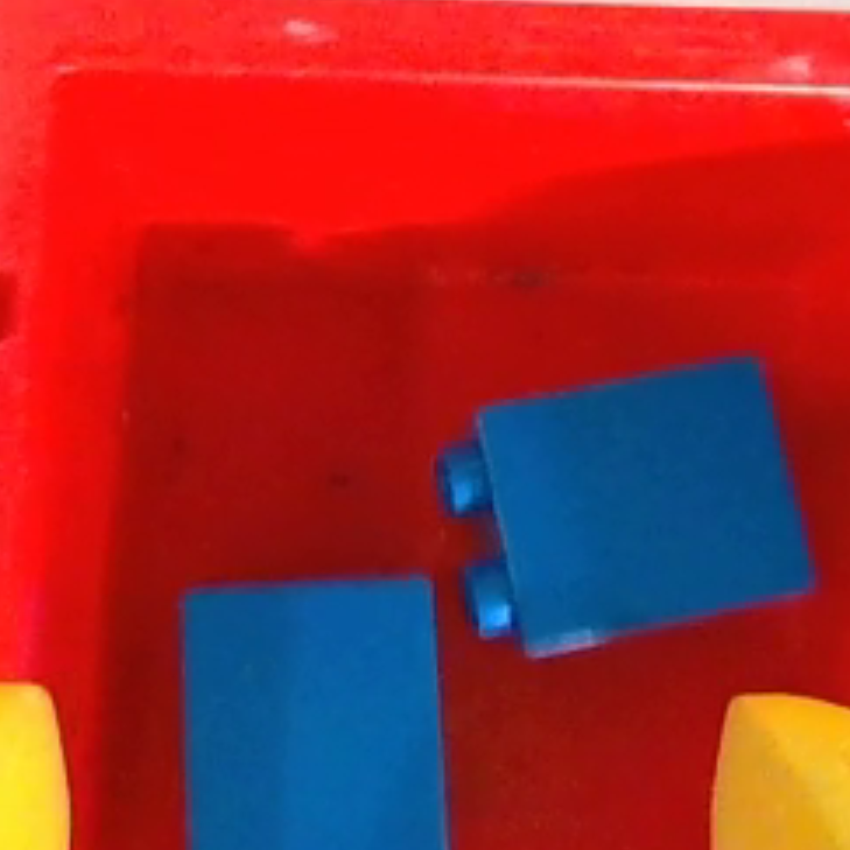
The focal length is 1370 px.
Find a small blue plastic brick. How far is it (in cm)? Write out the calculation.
Pixel: (306, 676)
Endpoints: (188, 768), (439, 758)
Apparent size = sqrt((439 - 188)^2 + (768 - 758)^2) = 251 px
Physical size ≈ 3.1 cm
Depth = focal length * physical size / apparent size = 1370 * 3.1 / 251 = 16.9 cm
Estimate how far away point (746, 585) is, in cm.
17.5
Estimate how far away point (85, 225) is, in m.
0.149
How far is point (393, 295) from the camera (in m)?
0.211
